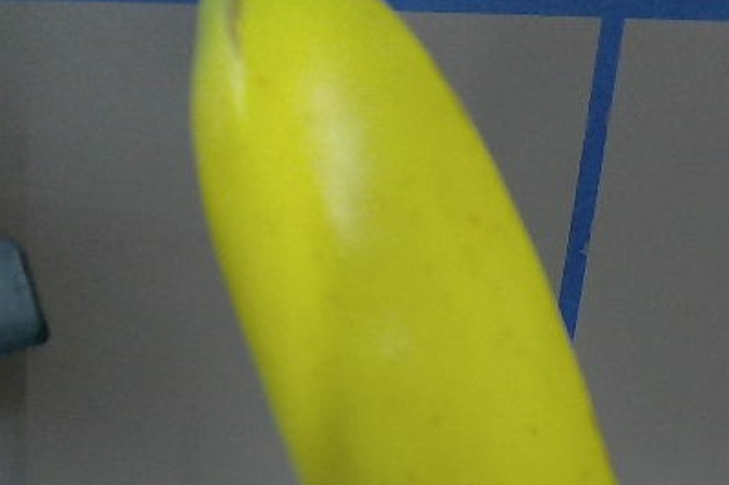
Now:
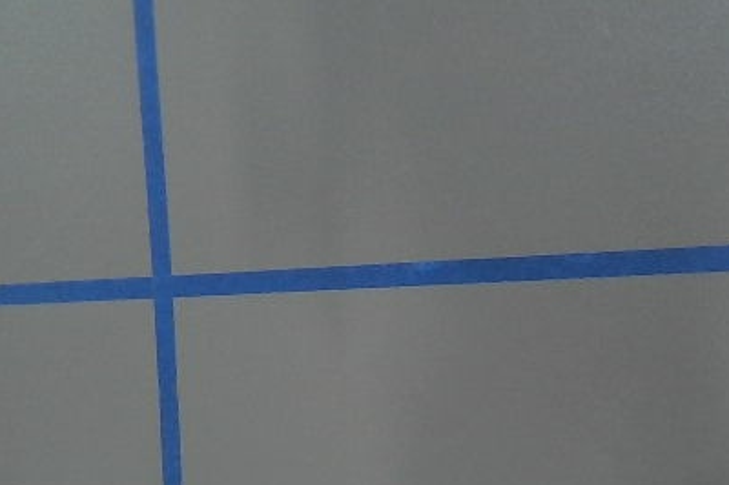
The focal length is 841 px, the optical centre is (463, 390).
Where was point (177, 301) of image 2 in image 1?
[631, 21]
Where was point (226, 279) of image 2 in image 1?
[694, 2]
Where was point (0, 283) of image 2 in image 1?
out of view
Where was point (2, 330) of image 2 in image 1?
[424, 40]
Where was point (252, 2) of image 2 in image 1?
out of view
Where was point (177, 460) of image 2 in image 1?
[594, 196]
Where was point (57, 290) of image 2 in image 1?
[493, 1]
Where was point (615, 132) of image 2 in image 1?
out of view
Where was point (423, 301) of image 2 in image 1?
out of view
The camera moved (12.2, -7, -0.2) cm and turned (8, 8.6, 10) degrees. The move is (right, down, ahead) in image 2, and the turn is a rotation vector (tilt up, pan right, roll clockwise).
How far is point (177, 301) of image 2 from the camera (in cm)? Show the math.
Match in image 1: (631, 21)
Lens distortion: small
With the camera's turn undone = (631, 21) rotated by (-8, -8.6, -10) degrees = (446, 146)
Parallax in x = 446 − 177 = 269 px
Pixels from centre = 446 − 463 = -17 px
Depth = (focal length × move right − pixels from centre × move ahead) ÷ parallax = (841 × 12.2 − (-17) × (-0.2)) ÷ 269 = (10260.2 − 3.4) ÷ 269 = 10256.8 ÷ 269 = 38.1 cm
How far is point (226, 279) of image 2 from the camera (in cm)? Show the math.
Match in image 1: (694, 2)
Lens distortion: small
With the camera's turn undone = (694, 2) rotated by (-8, -8.6, -10) degrees = (499, 123)
Parallax in x = 499 − 226 = 273 px
Pixels from centre = 499 − 463 = 36 px
Depth = (focal length × move right − pixels from centre × move ahead) ÷ parallax = (841 × 12.2 − 36 × (-0.2)) ÷ 273 = (10260.2 − (-7.2)) ÷ 273 = 10267.4 ÷ 273 = 37.6 cm
